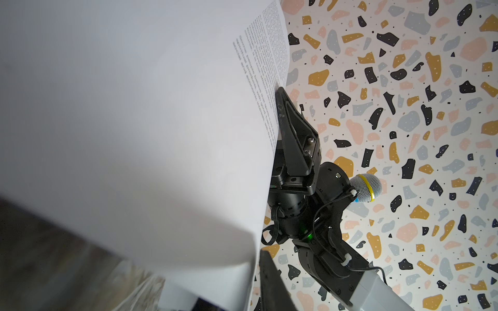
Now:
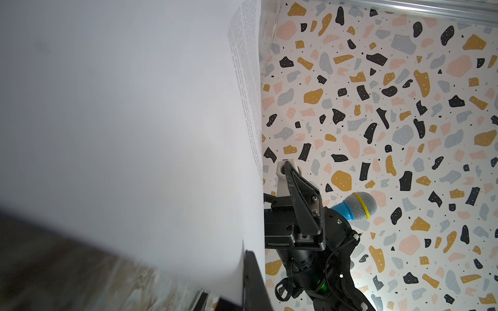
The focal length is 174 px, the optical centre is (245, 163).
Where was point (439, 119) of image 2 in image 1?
[447, 106]
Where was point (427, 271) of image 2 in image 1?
[422, 258]
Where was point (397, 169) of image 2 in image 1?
[400, 157]
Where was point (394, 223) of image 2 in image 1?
[394, 211]
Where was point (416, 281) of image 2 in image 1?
[411, 267]
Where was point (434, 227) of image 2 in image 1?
[433, 216]
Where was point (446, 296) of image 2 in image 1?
[438, 282]
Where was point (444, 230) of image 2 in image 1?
[442, 219]
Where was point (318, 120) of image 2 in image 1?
[322, 103]
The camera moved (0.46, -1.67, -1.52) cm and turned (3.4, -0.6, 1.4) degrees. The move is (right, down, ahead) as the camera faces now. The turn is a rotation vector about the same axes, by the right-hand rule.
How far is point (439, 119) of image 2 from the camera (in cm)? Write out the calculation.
In image 1: (447, 106)
Lens distortion: small
Without the rotation = (447, 106) rotated by (-3.4, 0.6, -1.4) degrees = (446, 112)
Shift in x = 446 - 439 = 7 px, too small to triangulate
Estimated depth ≈ 50.9 cm
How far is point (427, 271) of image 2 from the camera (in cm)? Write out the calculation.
In image 1: (422, 258)
Lens distortion: small, but non-square pixels can throw off triangulation
Estimated depth ≈ 51.7 cm
